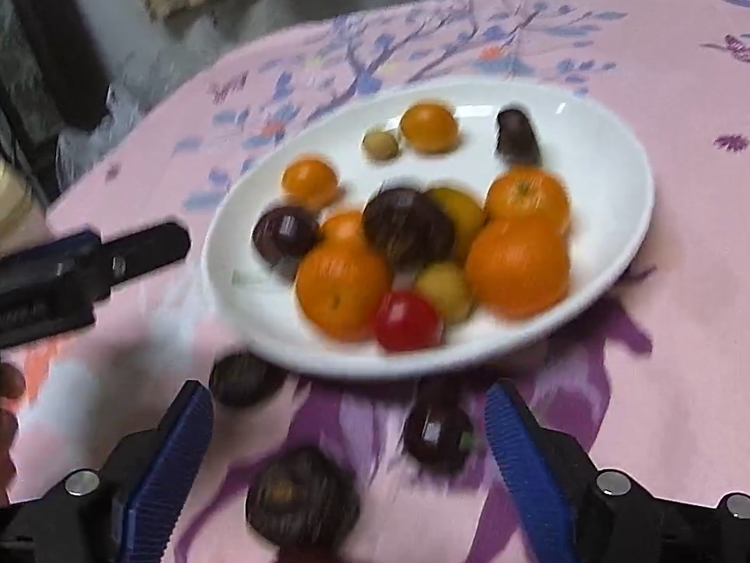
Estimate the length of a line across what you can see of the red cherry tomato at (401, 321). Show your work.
True span ≈ 2.6 cm
Opposite edges: (374, 321), (442, 321)
Span in the image = 442 - 374 = 68 px
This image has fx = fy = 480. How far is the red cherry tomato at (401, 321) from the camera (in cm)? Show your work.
Depth = focal length * true span / span in the image = 480 * 2.6 / 68 = 18.4 cm
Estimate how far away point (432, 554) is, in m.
0.15
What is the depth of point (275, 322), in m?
0.24
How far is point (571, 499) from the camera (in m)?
0.07
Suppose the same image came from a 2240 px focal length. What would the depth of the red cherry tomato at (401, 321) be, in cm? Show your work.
Depth = focal length * true span / span in the image = 2240 * 2.6 / 68 = 85.6 cm
